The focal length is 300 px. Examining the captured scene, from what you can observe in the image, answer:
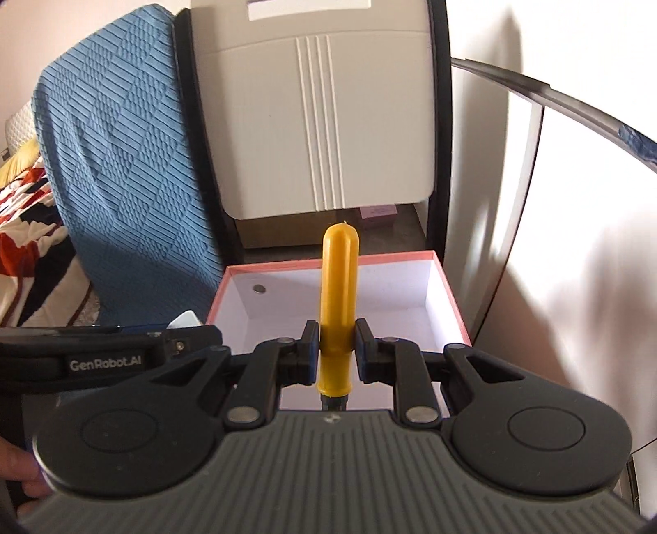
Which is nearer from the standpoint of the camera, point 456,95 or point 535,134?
point 535,134

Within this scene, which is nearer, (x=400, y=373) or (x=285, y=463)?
(x=285, y=463)

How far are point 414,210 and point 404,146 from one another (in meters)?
0.984

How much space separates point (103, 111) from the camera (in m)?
0.326

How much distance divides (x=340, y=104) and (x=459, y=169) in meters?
0.382

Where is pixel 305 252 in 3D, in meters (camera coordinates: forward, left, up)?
(1.185, 0.102, -0.004)

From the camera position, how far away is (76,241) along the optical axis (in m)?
0.443

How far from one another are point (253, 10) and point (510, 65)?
0.391m

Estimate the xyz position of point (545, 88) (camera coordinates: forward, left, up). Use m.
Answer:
(0.280, -0.280, 0.213)

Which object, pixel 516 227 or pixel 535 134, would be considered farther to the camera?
pixel 516 227

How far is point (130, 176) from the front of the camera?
0.385m

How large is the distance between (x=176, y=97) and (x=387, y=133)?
276 mm

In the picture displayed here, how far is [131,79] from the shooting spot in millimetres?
302

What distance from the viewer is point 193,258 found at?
46.1 centimetres

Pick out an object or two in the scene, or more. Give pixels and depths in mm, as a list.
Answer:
- yellow plastic tool handle [337, 312]: 120 mm

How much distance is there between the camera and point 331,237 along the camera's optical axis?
0.396 feet

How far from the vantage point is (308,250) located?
3.905 ft

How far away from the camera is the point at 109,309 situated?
0.522m
